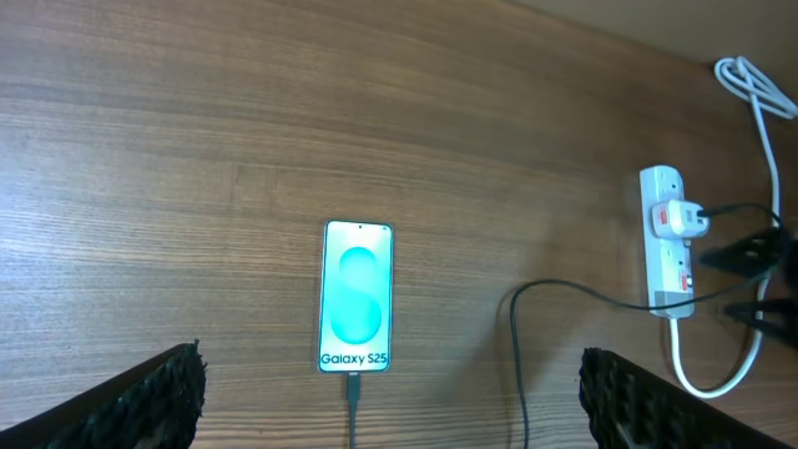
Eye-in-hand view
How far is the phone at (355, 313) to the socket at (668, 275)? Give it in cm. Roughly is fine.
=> Just about 42 cm.
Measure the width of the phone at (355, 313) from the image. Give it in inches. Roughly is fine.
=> I'd say 3 in.
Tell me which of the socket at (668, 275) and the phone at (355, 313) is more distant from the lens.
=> The socket is more distant.
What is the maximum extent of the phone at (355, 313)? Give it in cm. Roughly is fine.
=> Approximately 14 cm.
